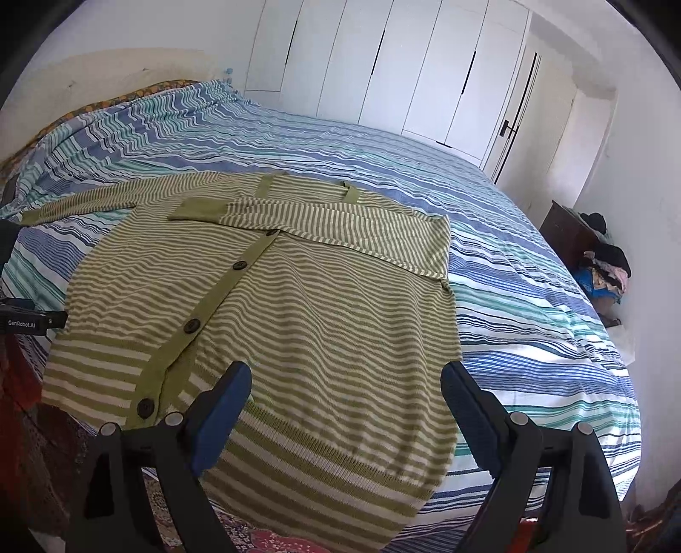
What depth would a depth sensor at the camera report for point 373,113 (centimetres)?
=> 191.7 centimeters.
Does the camera see point 530,213 at a greater distance than point 218,90?
=> Yes.
Estimate the camera's range to point 302,478. (in centimetres)
=> 12.3 centimeters.
Report the point-to-point distance between point 227,140 and point 340,175. (in centimetres)
=> 46.2 centimeters.
From the camera's point of view, which is nearer: point 185,400 or point 227,140?
=> Point 185,400.
How far away from the viewer does point 340,175 sit (centimetres)?
=> 54.5 centimeters.
Based on this photo, what's the distance between point 530,213 and point 185,400 (centimetres)?
=> 347.7 centimeters.
